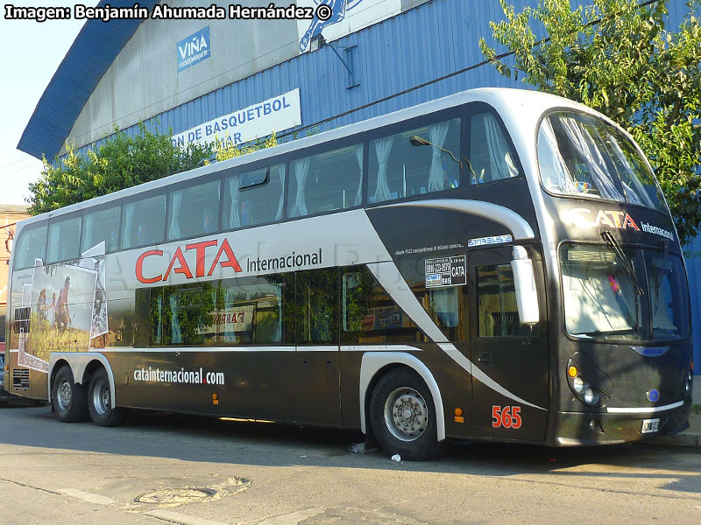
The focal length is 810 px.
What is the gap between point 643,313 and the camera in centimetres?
842

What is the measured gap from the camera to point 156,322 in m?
13.4

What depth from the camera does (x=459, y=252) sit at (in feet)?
29.0

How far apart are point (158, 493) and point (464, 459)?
3512 millimetres

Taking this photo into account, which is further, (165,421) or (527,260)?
(165,421)

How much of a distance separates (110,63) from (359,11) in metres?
16.5

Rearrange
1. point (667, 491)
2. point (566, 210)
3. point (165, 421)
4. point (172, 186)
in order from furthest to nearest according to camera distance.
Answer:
1. point (165, 421)
2. point (172, 186)
3. point (566, 210)
4. point (667, 491)

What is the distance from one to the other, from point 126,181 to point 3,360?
6171 mm

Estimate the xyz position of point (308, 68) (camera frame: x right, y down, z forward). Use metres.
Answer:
(-1.35, -6.14, 25.78)

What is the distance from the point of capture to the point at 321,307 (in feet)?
34.4

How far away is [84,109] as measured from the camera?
1484 inches

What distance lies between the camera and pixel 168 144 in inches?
976

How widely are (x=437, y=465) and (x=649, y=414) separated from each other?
7.44 ft

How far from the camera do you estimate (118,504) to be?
7328 millimetres

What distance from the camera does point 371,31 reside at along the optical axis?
23734mm

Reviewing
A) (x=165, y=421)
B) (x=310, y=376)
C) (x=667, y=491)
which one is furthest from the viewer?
(x=165, y=421)

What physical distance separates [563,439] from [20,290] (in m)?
13.1

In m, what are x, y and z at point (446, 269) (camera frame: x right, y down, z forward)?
(1.06, 0.07, 8.99)

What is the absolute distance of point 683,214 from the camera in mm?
11477

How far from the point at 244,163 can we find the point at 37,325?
7.33 metres

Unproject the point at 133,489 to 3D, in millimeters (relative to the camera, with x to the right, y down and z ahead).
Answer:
(-2128, 2231, 7992)

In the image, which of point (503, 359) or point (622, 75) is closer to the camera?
point (503, 359)

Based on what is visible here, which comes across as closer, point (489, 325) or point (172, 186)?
point (489, 325)
